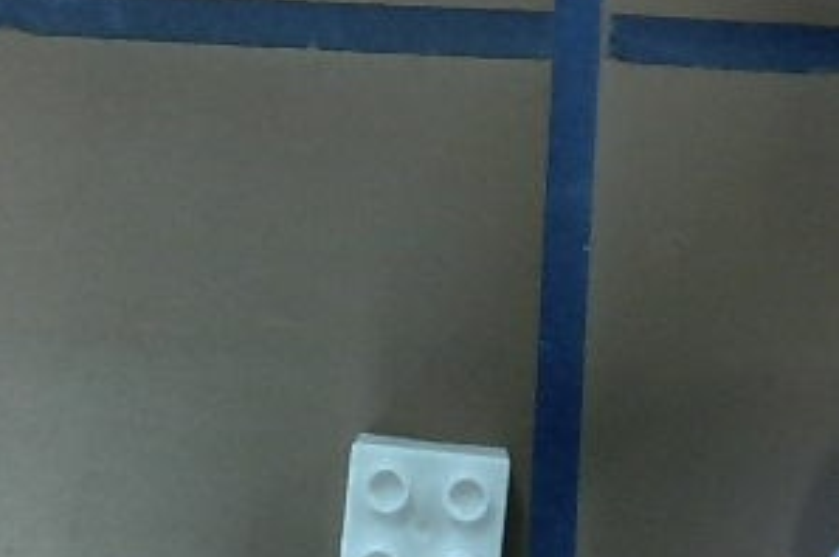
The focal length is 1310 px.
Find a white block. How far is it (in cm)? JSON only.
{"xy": [423, 502], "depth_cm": 26.4}
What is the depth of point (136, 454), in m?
0.28
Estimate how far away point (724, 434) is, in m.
0.28
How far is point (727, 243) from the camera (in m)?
0.28
